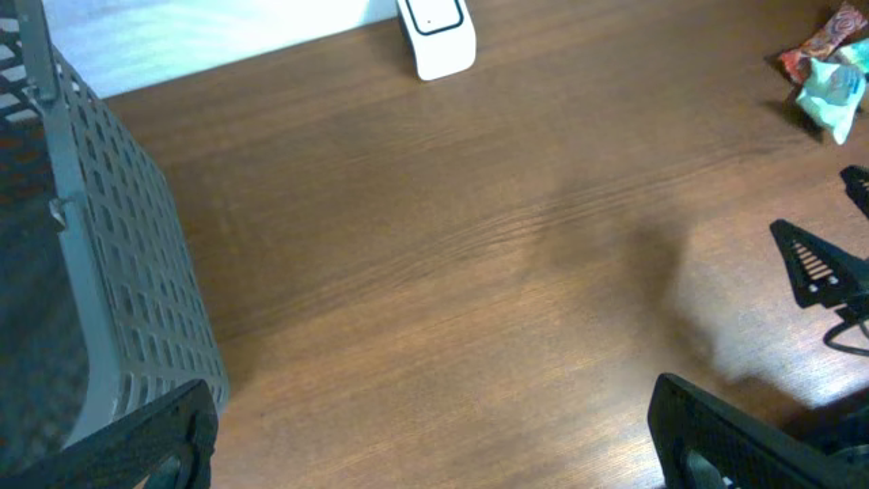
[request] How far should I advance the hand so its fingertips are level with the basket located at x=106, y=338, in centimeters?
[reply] 13.6
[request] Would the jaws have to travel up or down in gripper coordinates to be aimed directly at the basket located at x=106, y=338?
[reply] down
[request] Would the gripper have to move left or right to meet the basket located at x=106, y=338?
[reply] left
